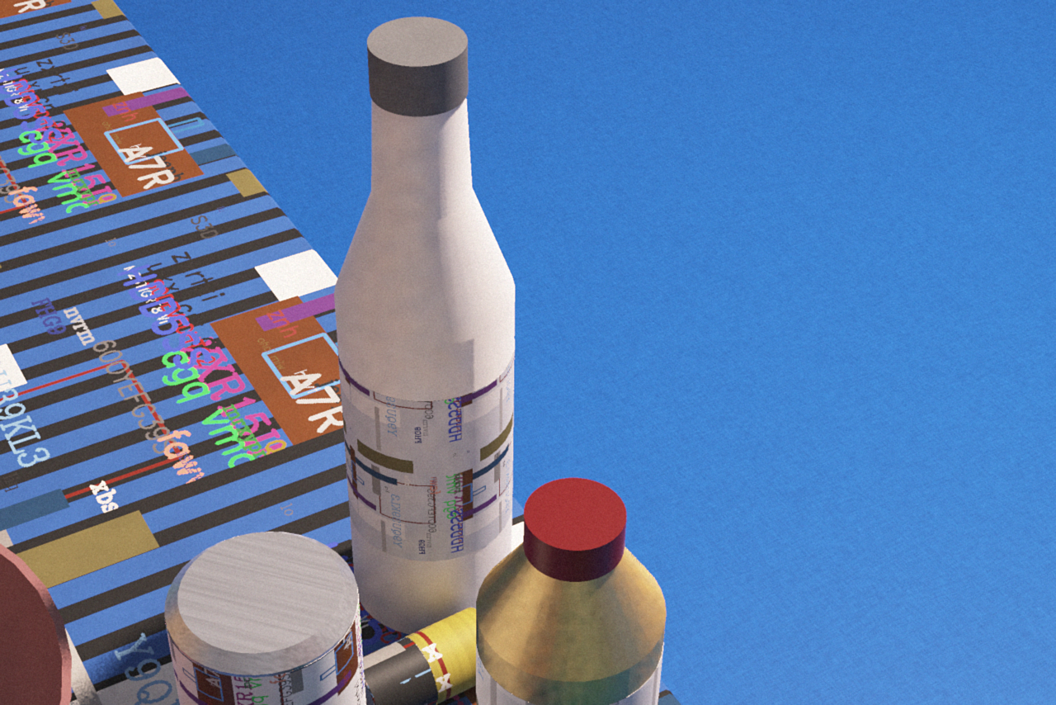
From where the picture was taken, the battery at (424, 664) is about 59 cm away.
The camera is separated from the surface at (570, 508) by 50 cm.
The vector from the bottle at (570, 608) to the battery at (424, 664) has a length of 11 cm.
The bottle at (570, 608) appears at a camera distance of 50 cm.
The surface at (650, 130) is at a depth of 231 cm.
